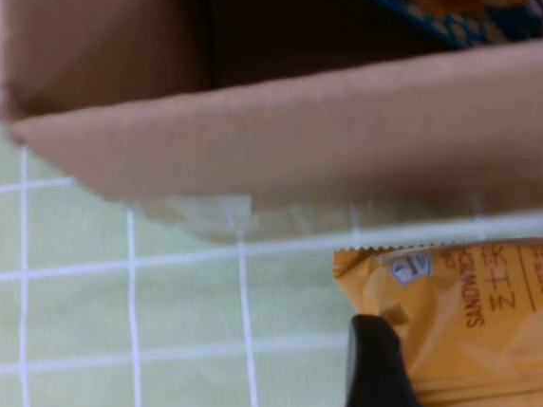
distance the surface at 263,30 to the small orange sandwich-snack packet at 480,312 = 17 cm
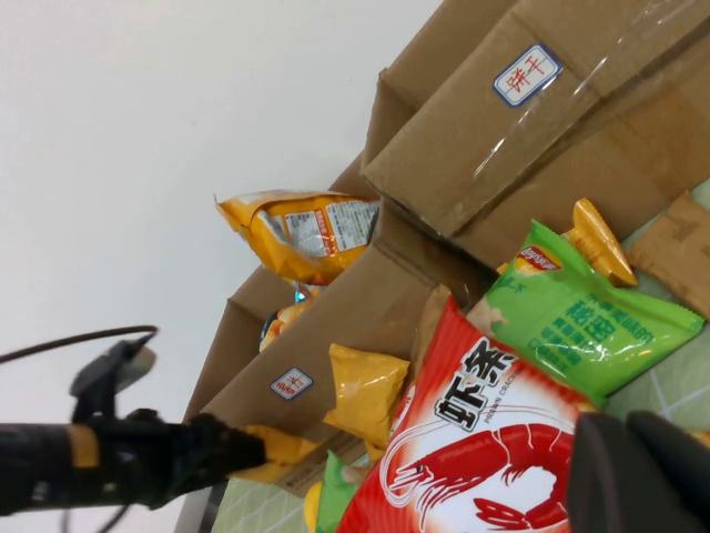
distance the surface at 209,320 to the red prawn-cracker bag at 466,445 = 52 cm
